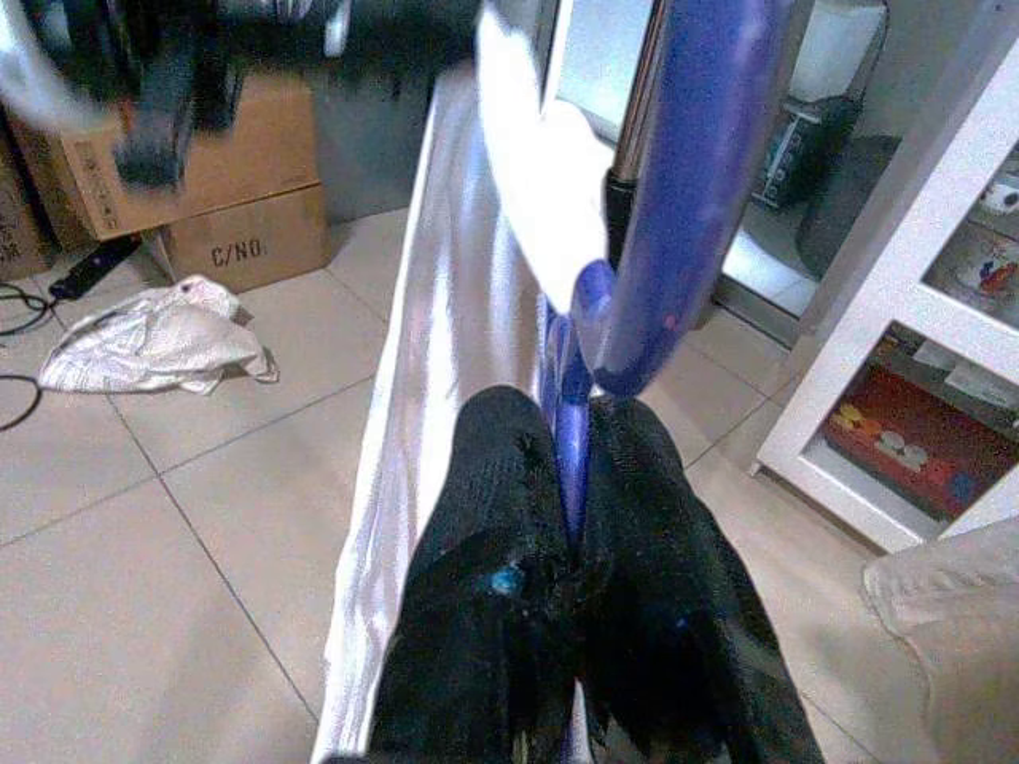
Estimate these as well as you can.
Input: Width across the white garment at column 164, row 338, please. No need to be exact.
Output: 34 centimetres
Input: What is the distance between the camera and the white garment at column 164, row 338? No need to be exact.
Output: 115 centimetres
